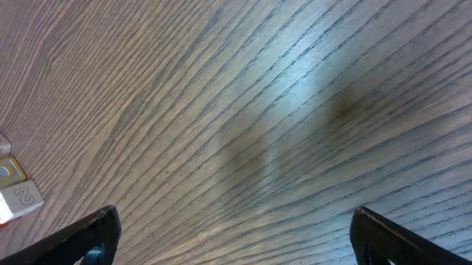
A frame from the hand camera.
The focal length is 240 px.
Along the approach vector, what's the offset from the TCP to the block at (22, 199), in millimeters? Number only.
124

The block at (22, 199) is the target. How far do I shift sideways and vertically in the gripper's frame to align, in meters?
left by 0.224, down by 0.098

